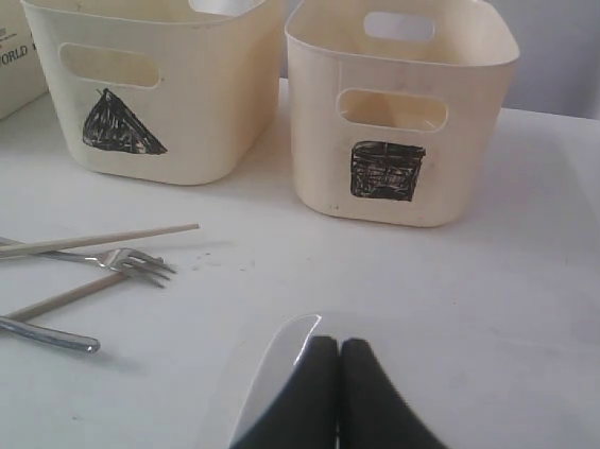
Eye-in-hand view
1. How far ahead of your fingertips is the wooden chopstick at (36, 248), counting only the way the gripper faces (cm)? Use a full sentence.
The axial distance from the jaws to the wooden chopstick at (36, 248) is 27 cm.
2. left shift needed to align gripper with the wooden chopstick at (36, 248)? (yes/no)
yes
